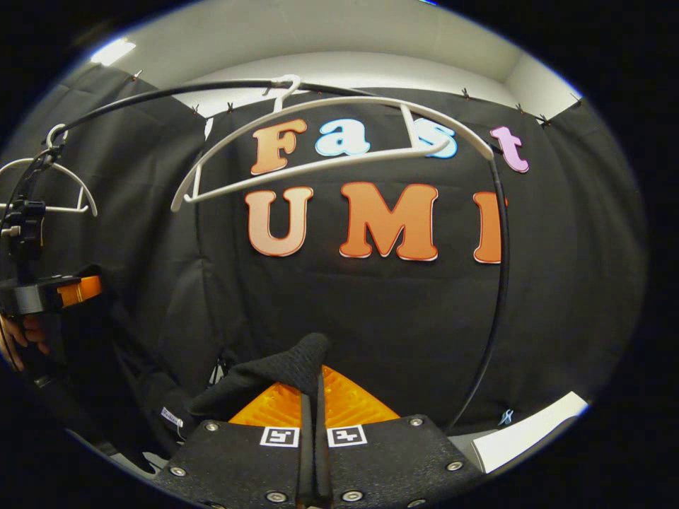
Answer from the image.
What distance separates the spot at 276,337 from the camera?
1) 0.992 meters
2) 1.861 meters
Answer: 1
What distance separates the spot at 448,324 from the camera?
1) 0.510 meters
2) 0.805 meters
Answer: 2
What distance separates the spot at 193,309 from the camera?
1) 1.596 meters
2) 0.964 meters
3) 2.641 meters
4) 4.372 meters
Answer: 2
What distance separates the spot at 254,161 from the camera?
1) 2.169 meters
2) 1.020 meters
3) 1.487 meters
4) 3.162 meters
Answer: 2
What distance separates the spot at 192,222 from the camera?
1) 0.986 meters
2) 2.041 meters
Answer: 1
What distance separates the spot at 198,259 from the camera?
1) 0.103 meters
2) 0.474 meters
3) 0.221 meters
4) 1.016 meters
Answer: 4
